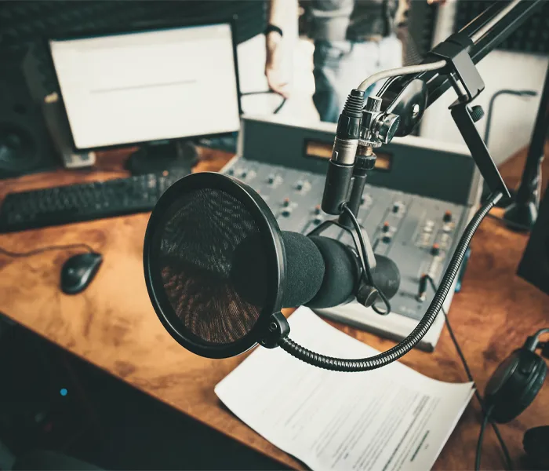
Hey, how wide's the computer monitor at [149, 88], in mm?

About 446 mm.

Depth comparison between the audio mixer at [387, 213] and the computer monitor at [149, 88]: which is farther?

The computer monitor.

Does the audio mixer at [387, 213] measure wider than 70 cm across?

No.

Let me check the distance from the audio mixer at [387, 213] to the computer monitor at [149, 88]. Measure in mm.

About 690 mm.

